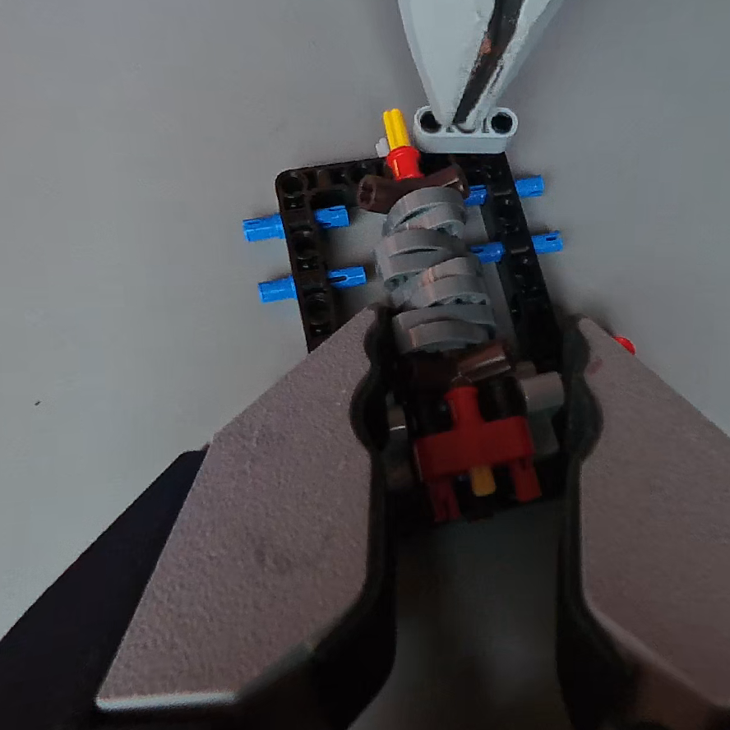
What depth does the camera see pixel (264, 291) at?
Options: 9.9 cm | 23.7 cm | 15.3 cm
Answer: 15.3 cm
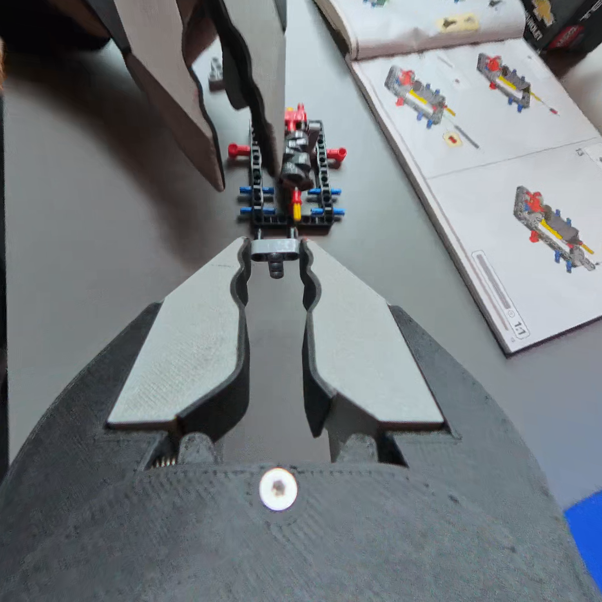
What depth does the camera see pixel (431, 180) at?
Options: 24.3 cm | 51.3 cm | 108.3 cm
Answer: 24.3 cm
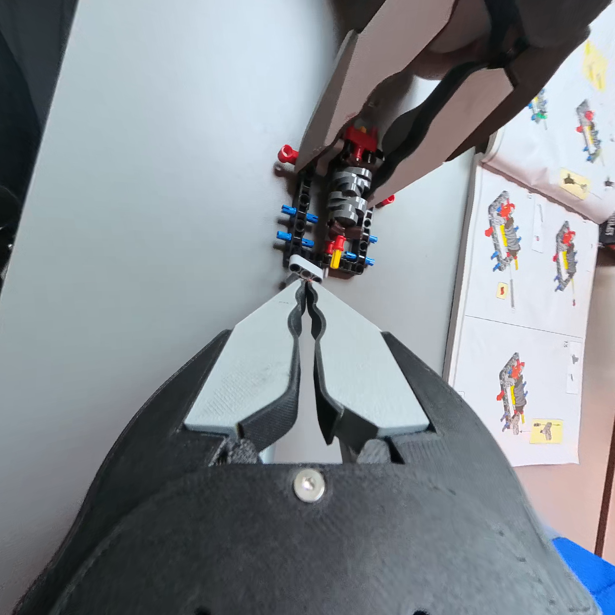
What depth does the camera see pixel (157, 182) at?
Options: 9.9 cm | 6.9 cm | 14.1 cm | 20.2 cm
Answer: 14.1 cm
